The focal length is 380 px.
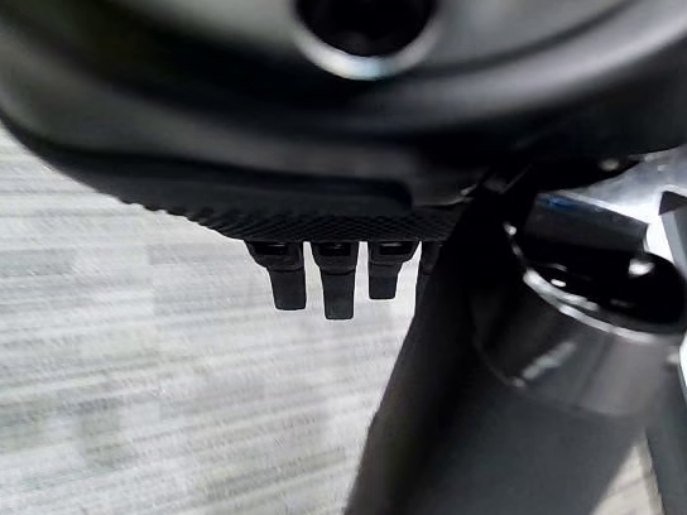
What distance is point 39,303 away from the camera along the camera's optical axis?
1.717ft

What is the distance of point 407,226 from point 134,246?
578 millimetres

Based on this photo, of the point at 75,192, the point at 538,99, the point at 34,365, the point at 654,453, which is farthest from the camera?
the point at 654,453

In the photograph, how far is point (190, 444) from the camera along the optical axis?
54.0 cm

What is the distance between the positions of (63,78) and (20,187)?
0.622 metres

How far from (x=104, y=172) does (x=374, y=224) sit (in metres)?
0.051

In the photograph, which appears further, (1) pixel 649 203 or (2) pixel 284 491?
(2) pixel 284 491

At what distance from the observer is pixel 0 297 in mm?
511

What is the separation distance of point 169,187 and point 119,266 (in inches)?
22.13

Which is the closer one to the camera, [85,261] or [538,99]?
[538,99]

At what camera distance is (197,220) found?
0.092 m

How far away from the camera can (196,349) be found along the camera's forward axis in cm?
56.9

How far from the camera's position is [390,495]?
0.238ft

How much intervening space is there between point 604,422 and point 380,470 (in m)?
0.045

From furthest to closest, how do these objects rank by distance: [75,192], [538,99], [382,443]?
[75,192], [382,443], [538,99]

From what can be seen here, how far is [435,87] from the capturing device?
0.051m

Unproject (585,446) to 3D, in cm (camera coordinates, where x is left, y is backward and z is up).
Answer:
(-3.6, -5.3, -2.8)

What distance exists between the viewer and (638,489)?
0.701m

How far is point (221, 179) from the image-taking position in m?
0.071

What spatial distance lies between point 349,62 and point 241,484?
0.629 meters

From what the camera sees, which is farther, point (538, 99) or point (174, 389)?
point (174, 389)

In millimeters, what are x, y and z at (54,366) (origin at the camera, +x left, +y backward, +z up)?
(368, -514, -141)

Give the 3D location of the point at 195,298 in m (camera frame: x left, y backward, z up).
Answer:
(0.218, -0.584, -0.062)
